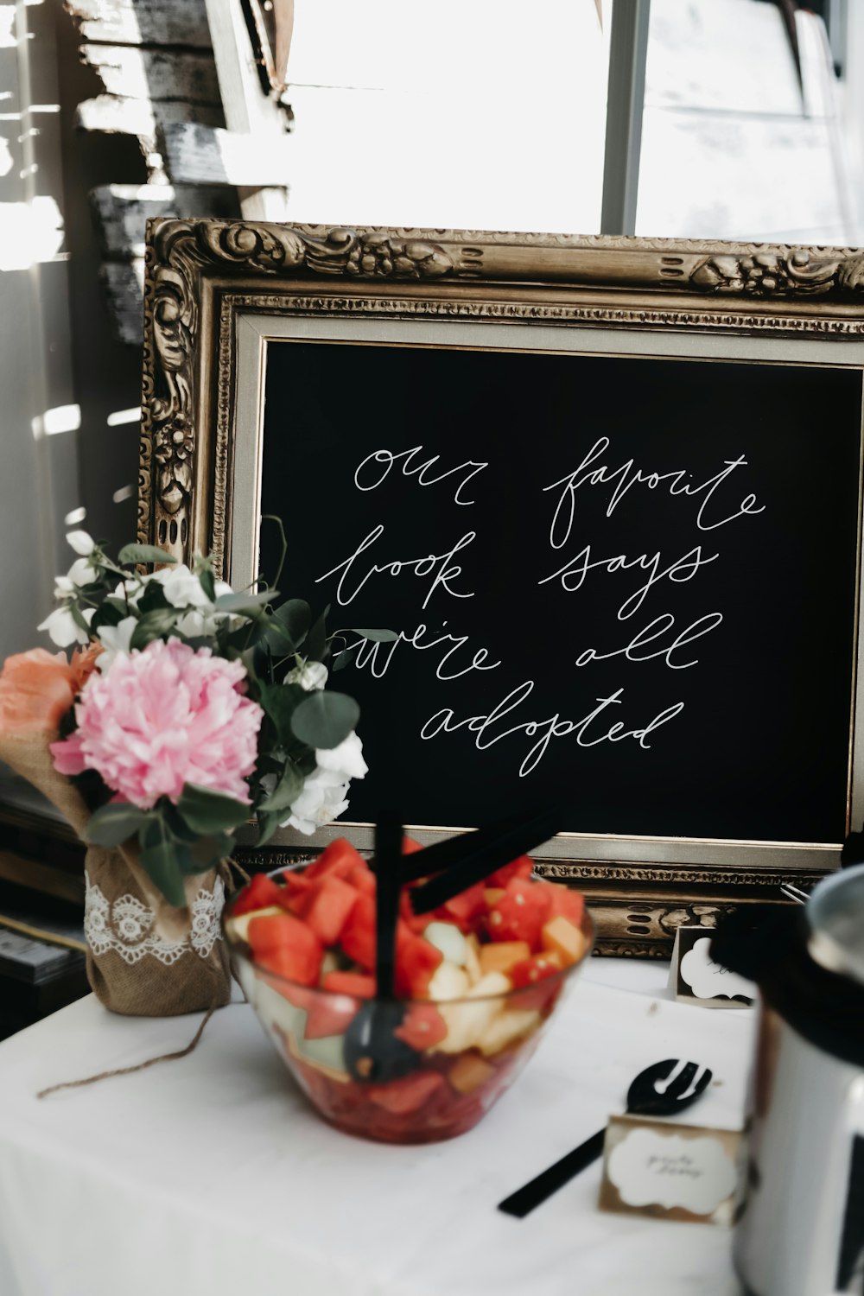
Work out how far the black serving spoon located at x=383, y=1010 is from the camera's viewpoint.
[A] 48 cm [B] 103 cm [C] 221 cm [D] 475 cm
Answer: [B]
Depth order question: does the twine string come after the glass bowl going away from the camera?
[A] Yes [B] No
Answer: [A]
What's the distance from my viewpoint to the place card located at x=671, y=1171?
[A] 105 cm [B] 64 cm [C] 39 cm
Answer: [A]
